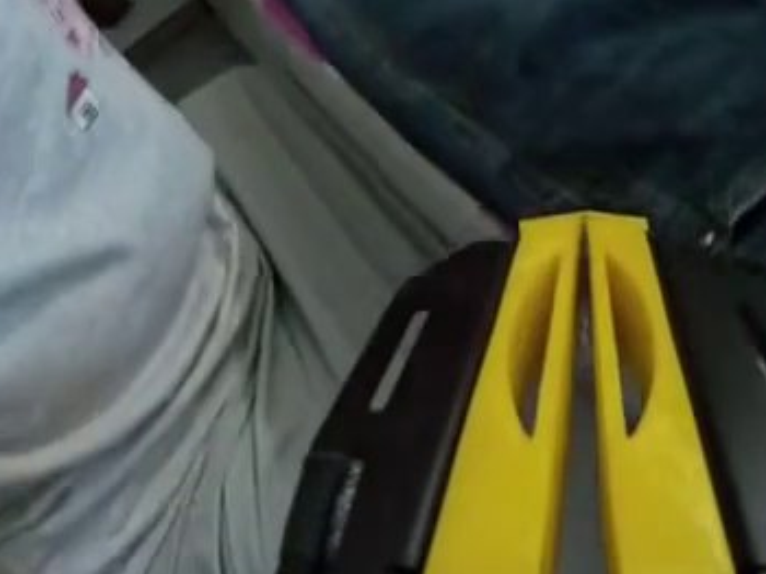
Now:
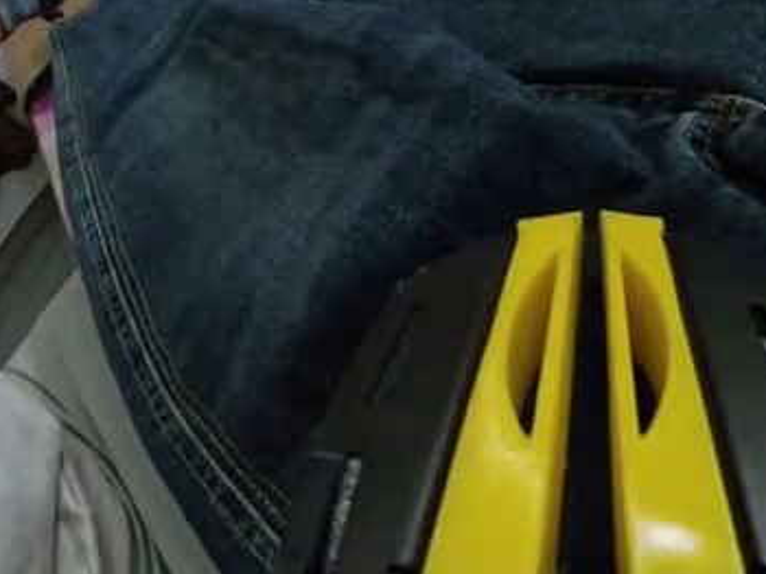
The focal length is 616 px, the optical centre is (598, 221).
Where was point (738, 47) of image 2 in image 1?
out of view
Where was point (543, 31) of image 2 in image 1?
out of view
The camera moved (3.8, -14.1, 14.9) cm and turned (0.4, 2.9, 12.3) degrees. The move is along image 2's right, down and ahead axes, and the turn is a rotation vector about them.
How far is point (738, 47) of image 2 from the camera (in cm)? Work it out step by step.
In image 1: out of view, so can't triangulate
Depth by eye: about 25.9 cm
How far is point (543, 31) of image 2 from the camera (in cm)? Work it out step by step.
In image 1: out of view, so can't triangulate
Depth by eye: about 30.6 cm
